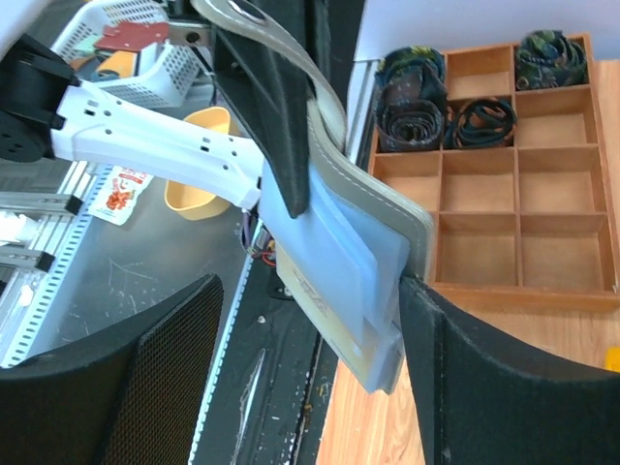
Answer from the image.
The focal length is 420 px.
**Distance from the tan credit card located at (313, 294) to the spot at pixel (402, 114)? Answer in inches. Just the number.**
17.0

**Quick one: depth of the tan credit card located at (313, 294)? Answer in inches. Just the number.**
6.5

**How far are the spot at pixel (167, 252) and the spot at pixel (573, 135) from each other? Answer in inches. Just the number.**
22.9

